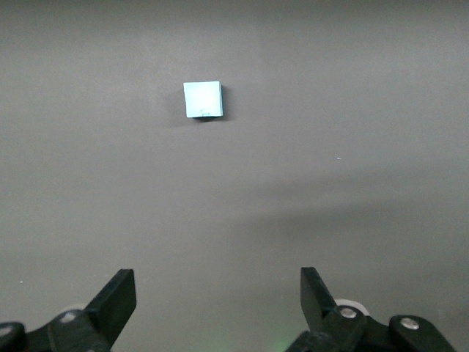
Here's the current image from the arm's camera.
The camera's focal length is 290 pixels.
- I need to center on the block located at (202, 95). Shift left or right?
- I'd say left.
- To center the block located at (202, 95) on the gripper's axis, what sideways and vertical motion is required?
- Move 0.049 metres to the left and 0.176 metres up.
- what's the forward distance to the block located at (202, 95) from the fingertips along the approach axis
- I'd say 0.338 metres.
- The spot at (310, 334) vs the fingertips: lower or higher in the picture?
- The spot at (310, 334) is lower in the picture.
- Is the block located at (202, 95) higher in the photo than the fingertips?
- Yes.
